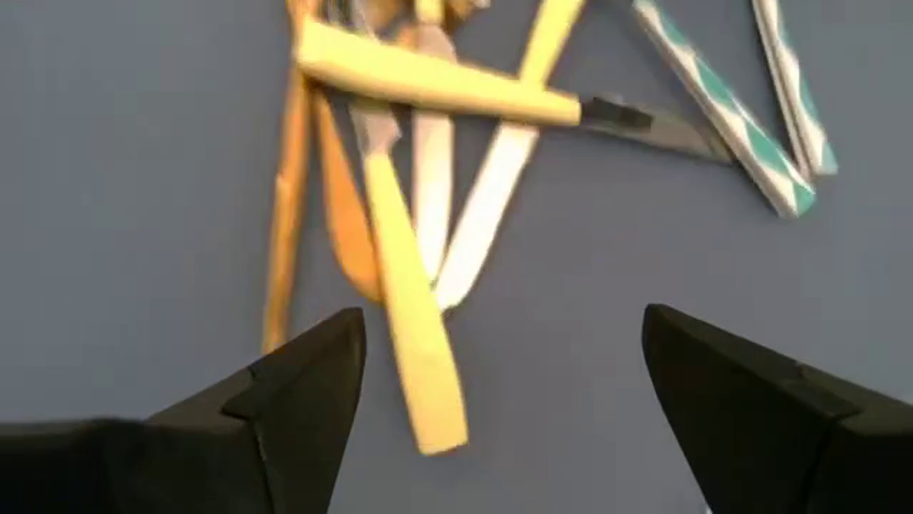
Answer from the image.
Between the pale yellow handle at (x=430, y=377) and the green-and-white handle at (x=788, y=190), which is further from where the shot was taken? the green-and-white handle
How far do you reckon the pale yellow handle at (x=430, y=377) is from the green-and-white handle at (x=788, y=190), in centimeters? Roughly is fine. approximately 18 cm
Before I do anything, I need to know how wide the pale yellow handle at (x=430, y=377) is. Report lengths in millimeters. approximately 16 mm
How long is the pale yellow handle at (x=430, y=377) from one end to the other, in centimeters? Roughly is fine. approximately 11 cm
